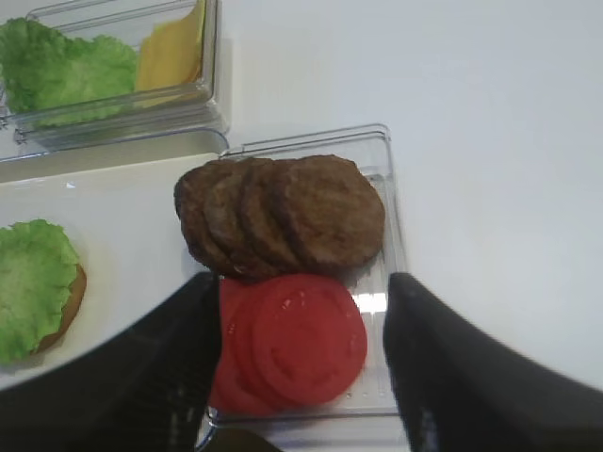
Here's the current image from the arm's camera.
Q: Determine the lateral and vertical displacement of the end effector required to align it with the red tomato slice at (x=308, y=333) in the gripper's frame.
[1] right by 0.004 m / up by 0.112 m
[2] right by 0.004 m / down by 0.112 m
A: [2] right by 0.004 m / down by 0.112 m
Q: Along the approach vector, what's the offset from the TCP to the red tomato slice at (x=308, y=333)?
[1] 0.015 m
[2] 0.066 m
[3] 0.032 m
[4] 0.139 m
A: [4] 0.139 m
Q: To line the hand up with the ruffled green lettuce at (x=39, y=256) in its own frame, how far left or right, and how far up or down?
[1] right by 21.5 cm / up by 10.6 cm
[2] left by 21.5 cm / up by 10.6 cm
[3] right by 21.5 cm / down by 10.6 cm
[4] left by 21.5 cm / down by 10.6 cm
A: [4] left by 21.5 cm / down by 10.6 cm
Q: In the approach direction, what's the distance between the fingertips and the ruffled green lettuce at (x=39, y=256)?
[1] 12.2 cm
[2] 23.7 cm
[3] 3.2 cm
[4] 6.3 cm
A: [2] 23.7 cm
